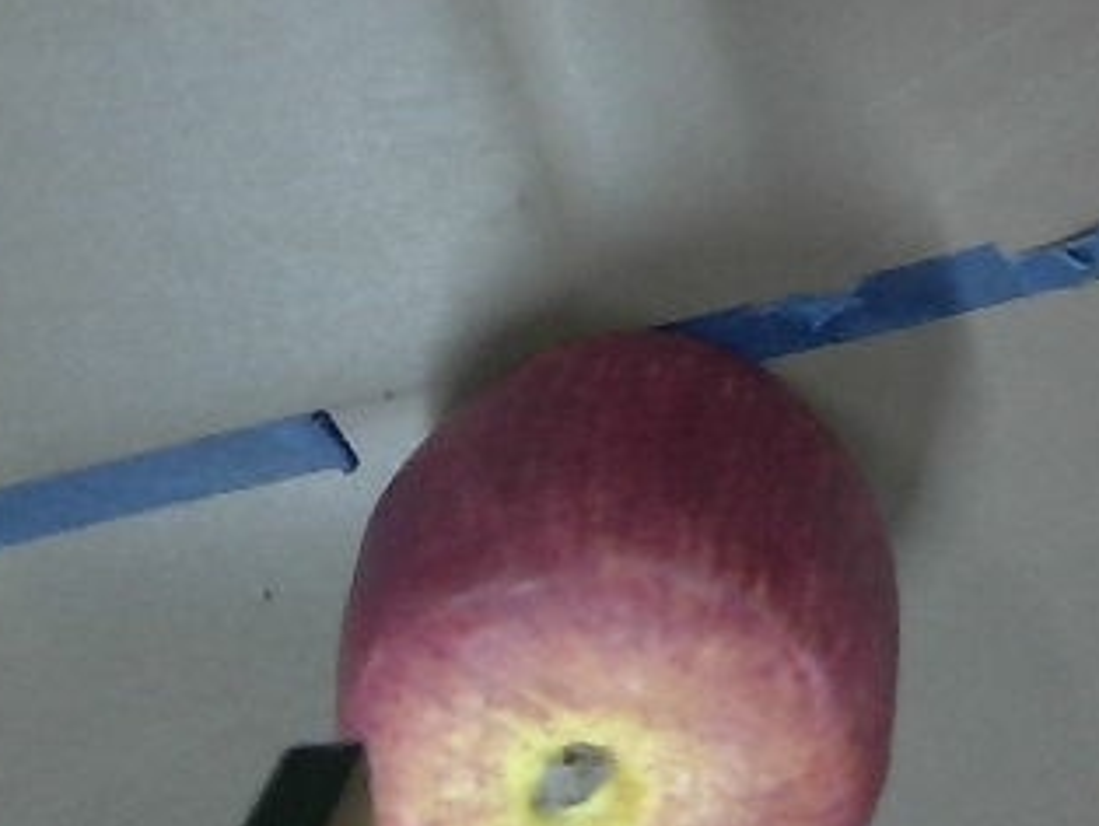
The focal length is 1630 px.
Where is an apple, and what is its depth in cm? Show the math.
Pixel: (617, 631)
Edges: (344, 661), (894, 661)
Apparent size = 894 - 344 = 550 px
Real size ≈ 6.6 cm
Distance from the camera = focal length * real size / apparent size = 1630 * 6.6 / 550 = 19.6 cm
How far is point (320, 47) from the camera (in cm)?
22.1
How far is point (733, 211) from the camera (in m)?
0.230
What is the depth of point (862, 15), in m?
0.219
